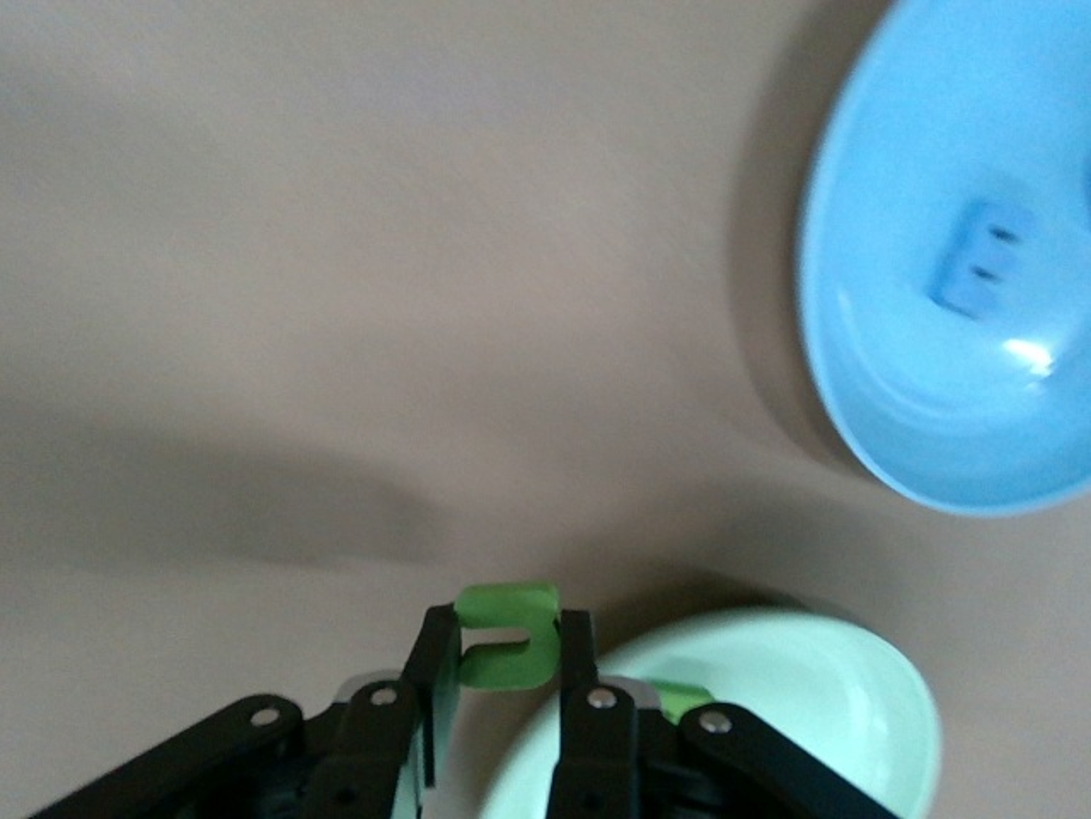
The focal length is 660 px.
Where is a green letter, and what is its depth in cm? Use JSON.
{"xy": [507, 606], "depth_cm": 15.8}
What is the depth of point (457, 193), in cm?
18.5
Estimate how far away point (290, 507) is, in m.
0.200
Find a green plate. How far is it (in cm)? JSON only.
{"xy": [802, 700], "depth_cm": 27.2}
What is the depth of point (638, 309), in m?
0.206
